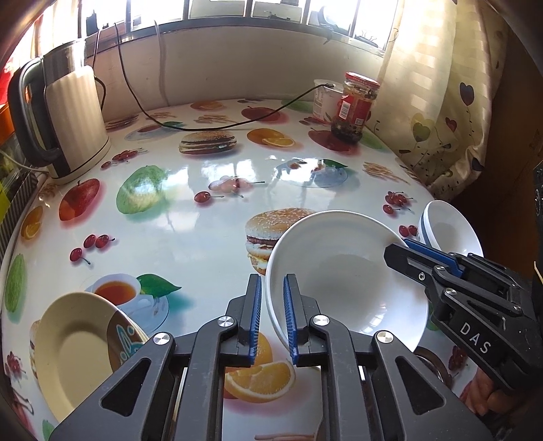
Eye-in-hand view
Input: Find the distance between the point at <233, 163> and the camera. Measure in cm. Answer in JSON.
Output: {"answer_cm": 27.6}
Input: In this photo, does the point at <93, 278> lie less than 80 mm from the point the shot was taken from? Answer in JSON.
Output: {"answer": false}
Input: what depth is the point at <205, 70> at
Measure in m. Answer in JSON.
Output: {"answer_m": 0.367}
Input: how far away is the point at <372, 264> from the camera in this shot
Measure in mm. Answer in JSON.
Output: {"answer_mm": 144}
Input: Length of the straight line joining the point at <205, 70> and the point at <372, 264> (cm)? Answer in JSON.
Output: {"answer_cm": 50.7}
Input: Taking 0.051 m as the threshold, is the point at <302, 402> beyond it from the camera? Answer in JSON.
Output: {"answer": true}
